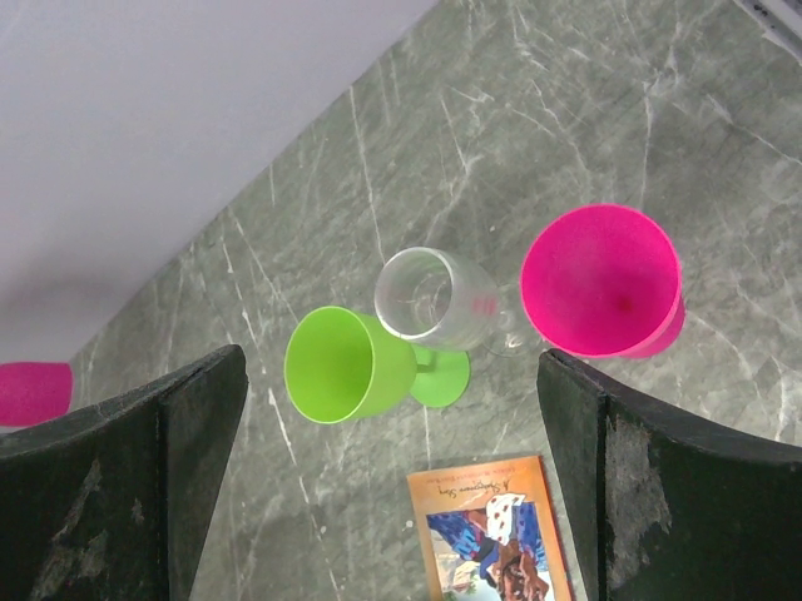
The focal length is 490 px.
**Question:** Camera distance of the orange book in centimeters?
**Answer:** 43.7 cm.

**Question:** left or right to line up w/ the pink bowl at (603, 272)?
**Answer:** Right.

**Question:** Should you shift left or right to be lined up with the orange book?
**Answer:** Right.

**Question:** Determine if the end effector, advanced 18 cm along its pointing direction, would still be short of the pink bowl at (603, 272).
**Answer:** Nope.

